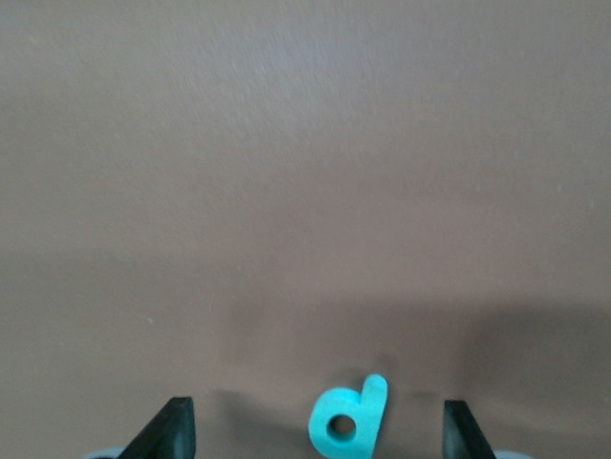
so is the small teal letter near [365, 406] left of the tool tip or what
no
